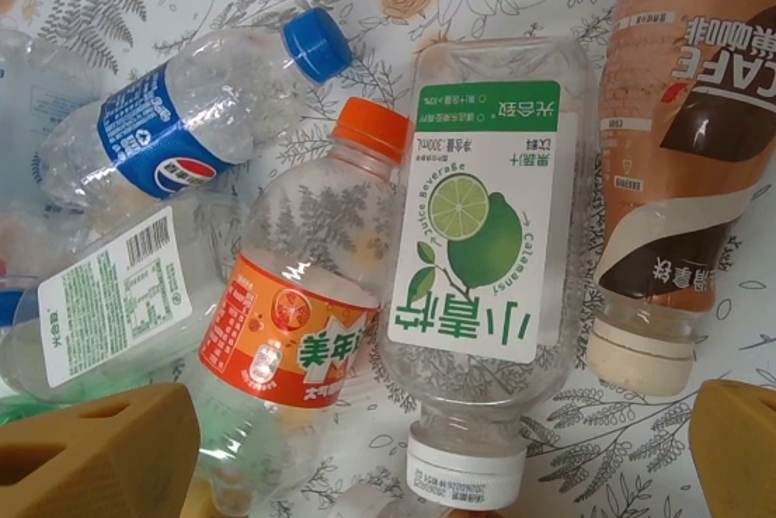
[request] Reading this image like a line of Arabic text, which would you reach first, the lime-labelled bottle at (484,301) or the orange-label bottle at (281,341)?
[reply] the lime-labelled bottle
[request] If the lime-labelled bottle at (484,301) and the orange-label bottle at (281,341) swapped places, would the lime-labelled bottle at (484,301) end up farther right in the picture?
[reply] no
